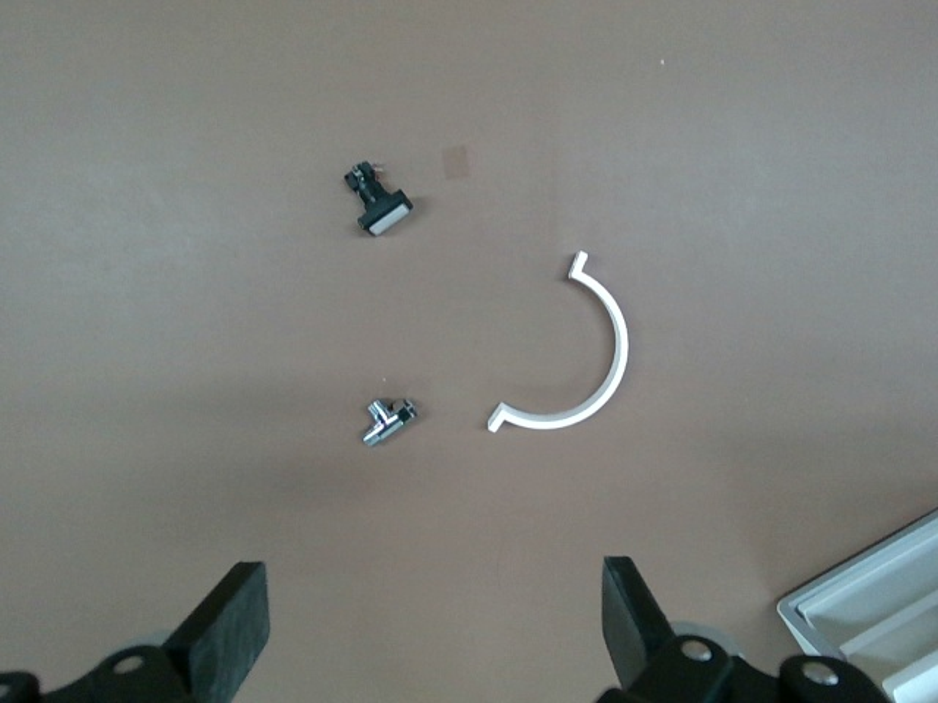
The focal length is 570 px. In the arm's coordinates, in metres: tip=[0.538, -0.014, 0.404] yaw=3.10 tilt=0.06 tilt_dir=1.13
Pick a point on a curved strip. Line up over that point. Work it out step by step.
Curved strip: at (506, 413)
Where the gripper would land: (473, 361)
Gap right in the picture ≈ 0.032 m
Gap up in the picture ≈ -0.051 m
Picture right, in the arm's axes = (cos(yaw), sin(yaw)) = (cos(3.10), sin(3.10)) = (-0.999, 0.042)
Picture up, in the arm's axes = (-sin(yaw), cos(yaw)) = (-0.042, -0.999)
Move = gap right × picture right + gap up × picture up = 0.032 × (-0.999, 0.042) + (-0.051) × (-0.042, -0.999) = (-0.030, 0.052) m
Goal = tip + move = (0.538, -0.014) + (-0.030, 0.052) = (0.508, 0.038) m
Distance to move = √((-0.030)² + 0.052²) = 0.060 m
Already lined up (within 0.02 m)? 0.060 ≥ 0.02, so no
